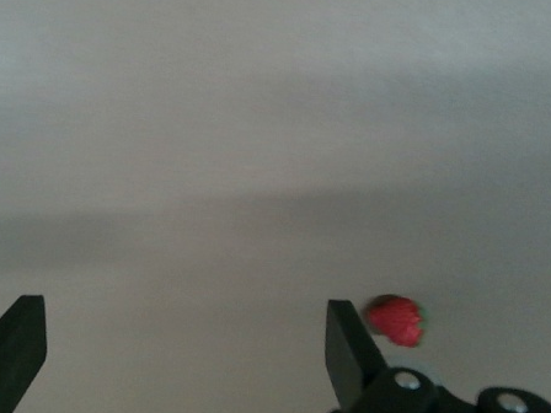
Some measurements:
Please say if the red strawberry seen at 397,316 is on the left or right of the tool.
A. left
B. right
B.
How far ahead of the fingertips is the red strawberry seen at 397,316, measured along the gripper's pointing direction?
A. 229 mm
B. 146 mm
C. 93 mm
B.
